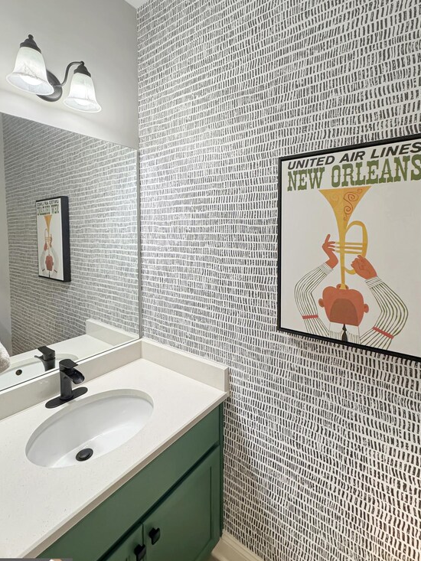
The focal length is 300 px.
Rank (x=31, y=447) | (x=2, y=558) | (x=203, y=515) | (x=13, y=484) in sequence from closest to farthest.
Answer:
1. (x=2, y=558)
2. (x=13, y=484)
3. (x=31, y=447)
4. (x=203, y=515)

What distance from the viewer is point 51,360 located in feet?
4.24

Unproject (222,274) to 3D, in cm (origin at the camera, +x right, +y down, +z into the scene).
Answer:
(5, -3, 129)

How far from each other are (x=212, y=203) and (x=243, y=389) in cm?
81

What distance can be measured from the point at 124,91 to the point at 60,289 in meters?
1.04

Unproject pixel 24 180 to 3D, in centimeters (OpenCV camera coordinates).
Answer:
(-72, -39, 115)

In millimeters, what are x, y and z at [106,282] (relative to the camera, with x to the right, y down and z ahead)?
(-517, 7, 1514)

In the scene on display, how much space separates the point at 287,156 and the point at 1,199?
3.45ft

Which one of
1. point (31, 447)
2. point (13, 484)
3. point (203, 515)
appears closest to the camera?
point (13, 484)

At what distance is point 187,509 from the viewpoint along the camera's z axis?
46.8 inches

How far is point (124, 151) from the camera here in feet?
4.99

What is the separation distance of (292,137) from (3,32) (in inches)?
44.1

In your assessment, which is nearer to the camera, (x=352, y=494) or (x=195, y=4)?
(x=352, y=494)

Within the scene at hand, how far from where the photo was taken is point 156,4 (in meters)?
1.40

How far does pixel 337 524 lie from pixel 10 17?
2.18m

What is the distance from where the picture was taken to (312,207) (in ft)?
3.19

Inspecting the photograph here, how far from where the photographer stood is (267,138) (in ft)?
3.57

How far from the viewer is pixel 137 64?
1.52m

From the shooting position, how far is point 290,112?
1022 millimetres

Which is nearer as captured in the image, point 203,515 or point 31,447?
point 31,447

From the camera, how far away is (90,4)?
4.29 feet

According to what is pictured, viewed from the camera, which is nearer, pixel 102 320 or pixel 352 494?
pixel 352 494

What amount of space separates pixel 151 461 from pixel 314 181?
105 centimetres
